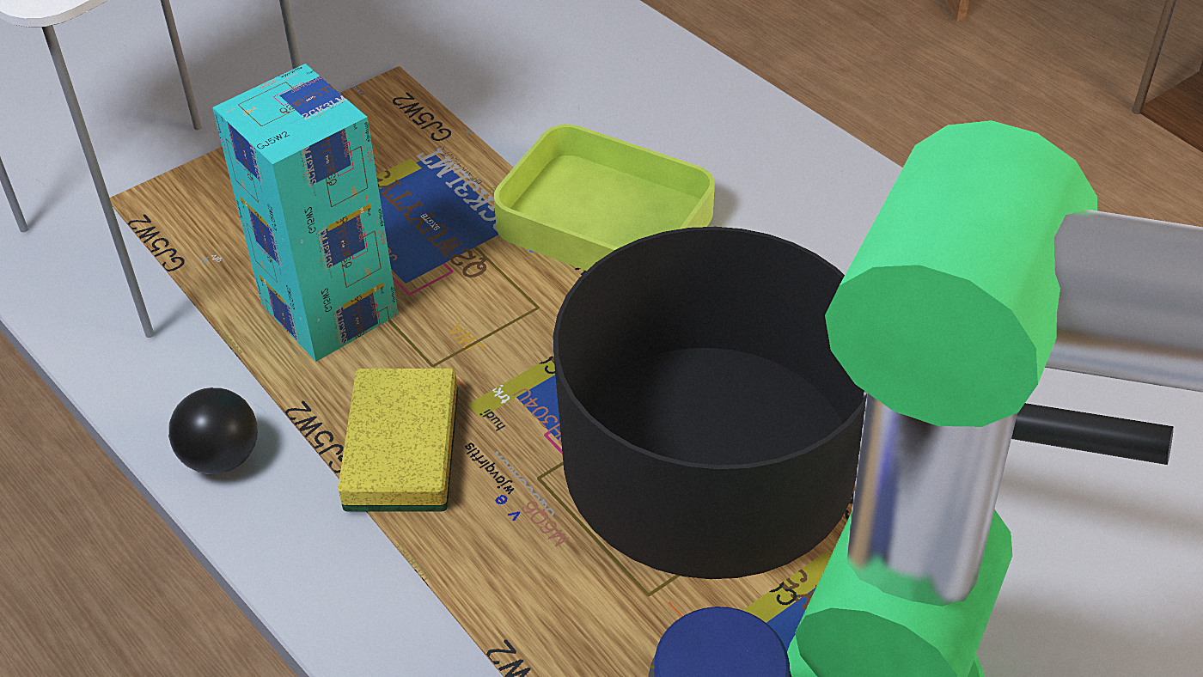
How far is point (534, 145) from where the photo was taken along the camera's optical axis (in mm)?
1193

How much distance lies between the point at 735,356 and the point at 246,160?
35.7cm

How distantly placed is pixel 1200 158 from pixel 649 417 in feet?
4.695

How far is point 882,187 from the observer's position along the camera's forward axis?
1.207 m

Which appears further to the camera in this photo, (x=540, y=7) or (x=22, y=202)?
(x=540, y=7)

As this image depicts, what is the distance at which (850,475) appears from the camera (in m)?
0.953

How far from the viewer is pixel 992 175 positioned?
0.616 m

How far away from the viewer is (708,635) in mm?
789

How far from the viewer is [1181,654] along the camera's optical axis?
922 mm

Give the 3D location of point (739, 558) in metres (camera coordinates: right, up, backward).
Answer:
(0.084, -0.135, -0.943)

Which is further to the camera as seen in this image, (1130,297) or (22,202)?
(22,202)

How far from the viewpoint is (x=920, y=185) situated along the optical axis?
624mm

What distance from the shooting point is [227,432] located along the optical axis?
98.7 cm

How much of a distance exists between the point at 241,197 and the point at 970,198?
0.575m

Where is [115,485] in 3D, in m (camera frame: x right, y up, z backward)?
(-0.569, -0.172, -1.807)

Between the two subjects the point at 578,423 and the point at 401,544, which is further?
the point at 401,544

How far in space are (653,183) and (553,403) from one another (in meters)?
0.233
